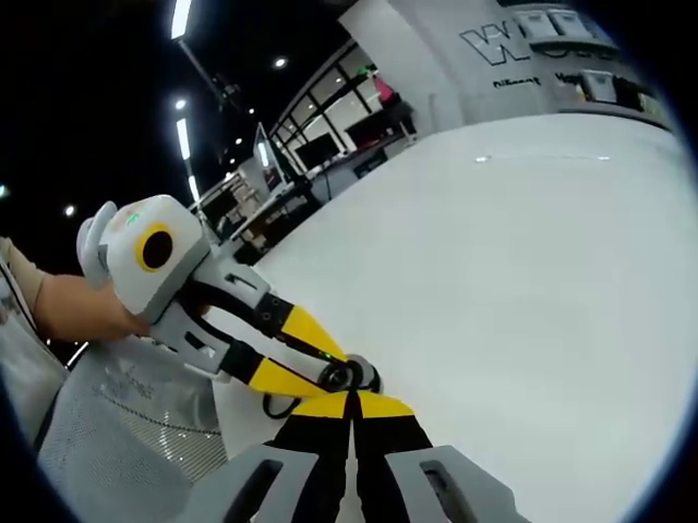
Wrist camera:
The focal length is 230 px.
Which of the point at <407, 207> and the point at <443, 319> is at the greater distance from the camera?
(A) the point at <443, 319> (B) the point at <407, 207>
B
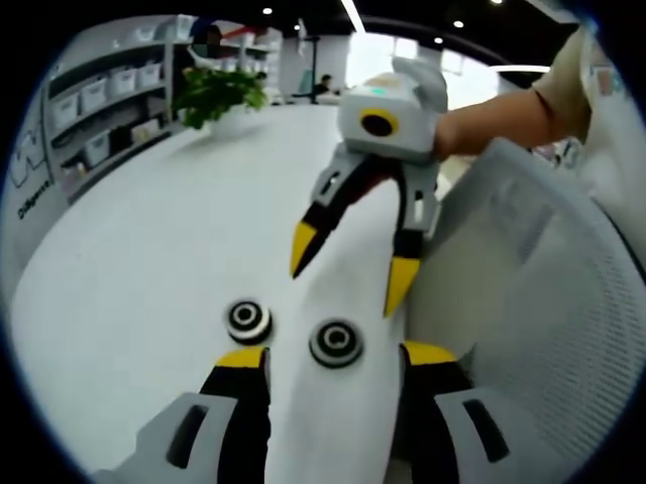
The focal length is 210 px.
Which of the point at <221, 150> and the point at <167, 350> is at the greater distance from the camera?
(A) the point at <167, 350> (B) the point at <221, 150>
B
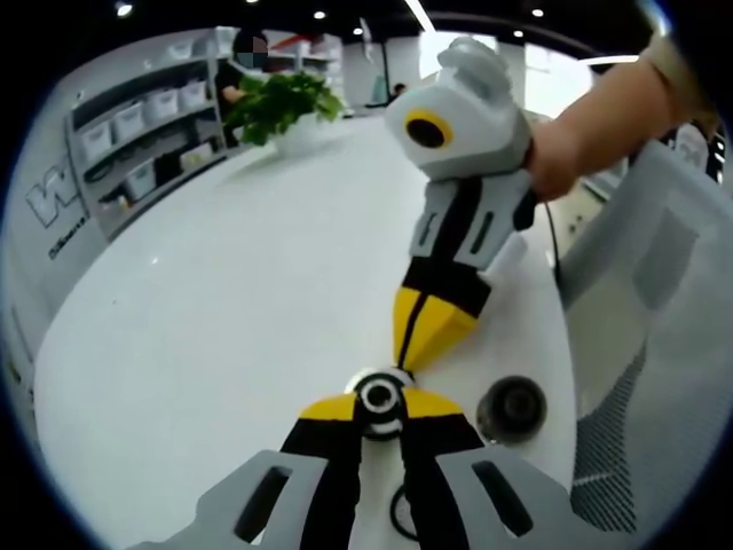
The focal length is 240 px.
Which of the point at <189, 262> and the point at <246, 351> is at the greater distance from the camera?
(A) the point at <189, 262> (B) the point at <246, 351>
A
